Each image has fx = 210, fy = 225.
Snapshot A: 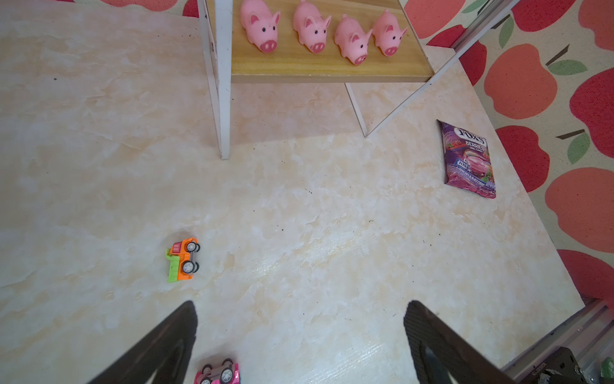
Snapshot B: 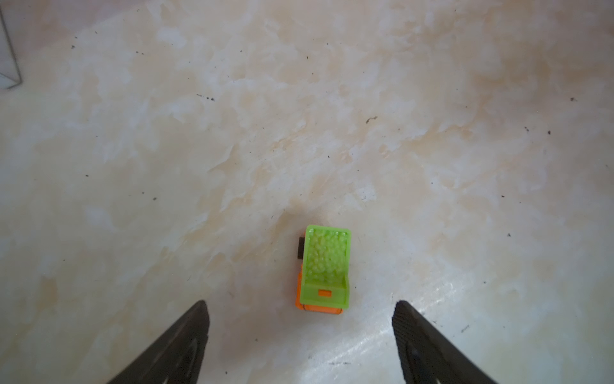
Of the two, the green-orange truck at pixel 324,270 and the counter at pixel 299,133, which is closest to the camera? green-orange truck
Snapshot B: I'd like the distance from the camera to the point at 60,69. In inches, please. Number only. 6.5
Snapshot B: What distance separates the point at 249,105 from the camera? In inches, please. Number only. 6.4
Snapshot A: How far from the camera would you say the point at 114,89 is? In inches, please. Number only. 12.9
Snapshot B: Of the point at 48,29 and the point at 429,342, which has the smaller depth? point at 429,342
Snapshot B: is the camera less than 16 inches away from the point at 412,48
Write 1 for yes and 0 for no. 1
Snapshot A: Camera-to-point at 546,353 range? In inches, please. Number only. 15.6
